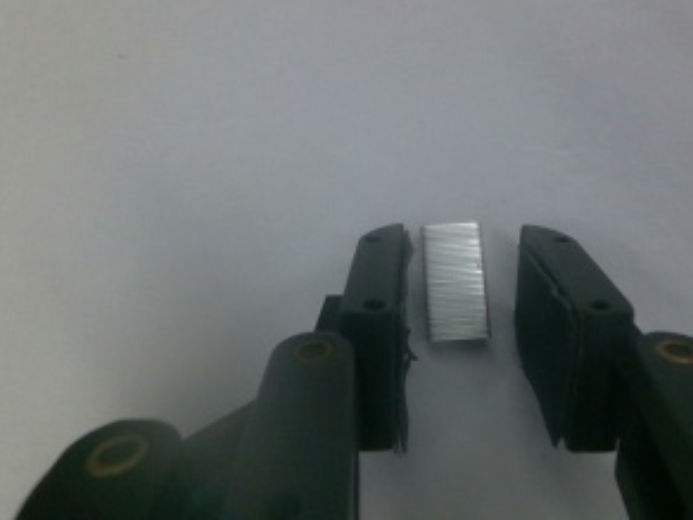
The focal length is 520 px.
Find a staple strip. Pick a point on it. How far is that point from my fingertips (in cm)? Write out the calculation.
Where the fingertips would meet: pixel (457, 273), depth ≈ 11.2 cm
Staple strip: pixel (456, 281), depth ≈ 11.3 cm
Forward = object depth - fingertip depth = 11.3 - 11.2 = 0.1 cm
Right of the fingertips ≈ 0.0 cm
Down from the fingertips ≈ 0.2 cm
Straight-line distance = √(forward² + right² + down²) = √(0.1² + 0.0² + 0.2²) = 0.2 cm
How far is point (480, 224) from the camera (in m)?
0.118
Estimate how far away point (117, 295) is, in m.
0.119
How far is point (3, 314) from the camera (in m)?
0.119
